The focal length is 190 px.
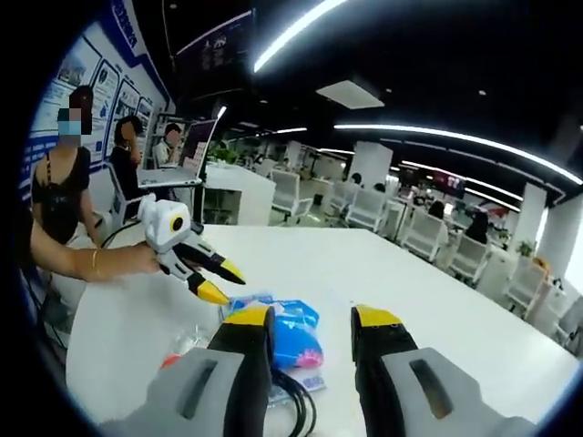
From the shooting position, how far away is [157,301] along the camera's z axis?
25.8 centimetres

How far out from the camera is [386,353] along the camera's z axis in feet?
0.196

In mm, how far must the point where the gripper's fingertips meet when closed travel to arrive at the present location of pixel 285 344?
135

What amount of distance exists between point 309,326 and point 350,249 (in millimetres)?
574

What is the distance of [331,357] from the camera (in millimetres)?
262

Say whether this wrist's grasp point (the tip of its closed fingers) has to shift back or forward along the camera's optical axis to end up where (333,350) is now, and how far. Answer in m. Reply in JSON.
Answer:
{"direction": "forward", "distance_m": 0.149}

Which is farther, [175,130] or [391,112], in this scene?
[391,112]

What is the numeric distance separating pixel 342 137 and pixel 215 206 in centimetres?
376.3

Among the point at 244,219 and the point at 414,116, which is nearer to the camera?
the point at 244,219

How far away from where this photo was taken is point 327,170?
16.023 ft

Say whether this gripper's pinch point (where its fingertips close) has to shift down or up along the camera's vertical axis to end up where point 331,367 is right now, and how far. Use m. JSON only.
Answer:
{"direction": "down", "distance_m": 0.175}

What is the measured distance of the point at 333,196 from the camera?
3.772 m

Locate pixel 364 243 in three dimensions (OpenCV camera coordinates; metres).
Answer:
(0.279, 0.104, 0.893)

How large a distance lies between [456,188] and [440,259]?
44.11 inches

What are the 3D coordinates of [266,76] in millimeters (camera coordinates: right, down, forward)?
(-801, -2919, 2990)

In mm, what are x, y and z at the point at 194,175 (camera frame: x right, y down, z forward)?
(-439, -183, 650)

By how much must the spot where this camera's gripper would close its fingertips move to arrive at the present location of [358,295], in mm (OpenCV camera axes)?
(123, 135, 335)

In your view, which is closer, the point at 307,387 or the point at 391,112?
the point at 307,387

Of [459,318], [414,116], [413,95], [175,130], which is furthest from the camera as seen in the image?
[414,116]

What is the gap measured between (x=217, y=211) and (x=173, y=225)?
2400 millimetres

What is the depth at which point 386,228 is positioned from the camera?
10.875 ft

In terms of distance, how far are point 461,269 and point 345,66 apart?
10.863 ft

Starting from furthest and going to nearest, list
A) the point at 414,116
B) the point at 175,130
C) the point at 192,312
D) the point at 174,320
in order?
the point at 414,116 → the point at 175,130 → the point at 192,312 → the point at 174,320

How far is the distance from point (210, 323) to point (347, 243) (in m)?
0.675

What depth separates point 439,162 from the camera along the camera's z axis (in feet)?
12.780

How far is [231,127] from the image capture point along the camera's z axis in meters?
5.150

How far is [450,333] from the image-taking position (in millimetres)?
327
